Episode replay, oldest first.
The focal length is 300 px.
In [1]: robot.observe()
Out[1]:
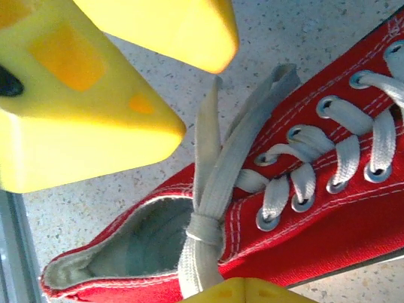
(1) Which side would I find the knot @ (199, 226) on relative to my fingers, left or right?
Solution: left
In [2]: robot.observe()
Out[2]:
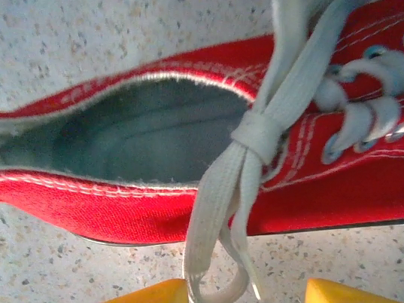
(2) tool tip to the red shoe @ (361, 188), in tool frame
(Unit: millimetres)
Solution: 40 right; 25 up; 24 forward
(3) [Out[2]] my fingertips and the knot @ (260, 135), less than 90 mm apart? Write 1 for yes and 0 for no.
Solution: 1
